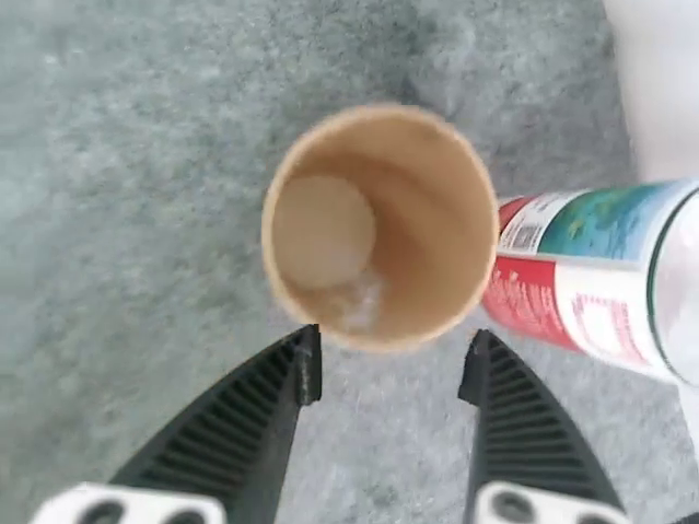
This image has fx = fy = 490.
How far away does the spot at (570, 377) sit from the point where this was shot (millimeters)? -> 276
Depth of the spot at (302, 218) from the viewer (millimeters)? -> 229
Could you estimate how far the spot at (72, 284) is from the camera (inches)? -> 8.2
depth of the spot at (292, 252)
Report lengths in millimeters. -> 229
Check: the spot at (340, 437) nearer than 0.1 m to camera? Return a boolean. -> false
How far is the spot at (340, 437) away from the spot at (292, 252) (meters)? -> 0.094
